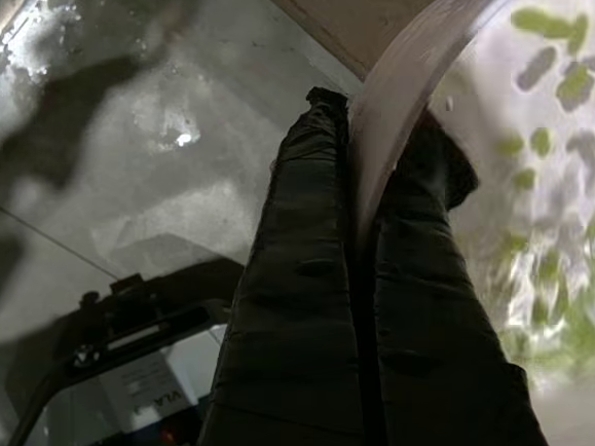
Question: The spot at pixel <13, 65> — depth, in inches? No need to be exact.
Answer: about 8 inches

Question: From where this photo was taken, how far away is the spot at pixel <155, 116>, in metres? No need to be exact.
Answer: about 0.21 metres

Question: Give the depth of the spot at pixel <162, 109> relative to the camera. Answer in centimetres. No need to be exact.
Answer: about 21 centimetres

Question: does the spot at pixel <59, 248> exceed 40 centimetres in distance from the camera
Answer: no

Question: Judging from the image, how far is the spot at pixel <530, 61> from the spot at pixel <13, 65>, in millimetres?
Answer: about 143 millimetres

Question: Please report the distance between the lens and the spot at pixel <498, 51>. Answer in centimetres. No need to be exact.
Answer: about 15 centimetres

